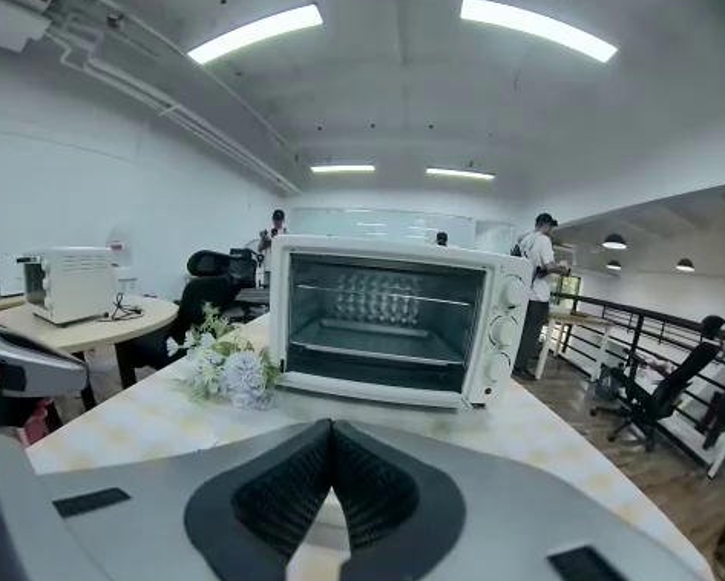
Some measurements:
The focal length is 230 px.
**Is pixel (423, 376) less than 0.7 m from the camera?**
Yes

**Not the pixel distance, the real one: how far is pixel (356, 89) from pixel (253, 402)?**
4.65 m

**So how far away from us is pixel (301, 203) in this picture?**
5.81 m

**Can you tell me which is farther away, pixel (331, 95) or pixel (333, 154)?**
Pixel (333, 154)

**Camera distance of pixel (224, 128)?**
3.16 m

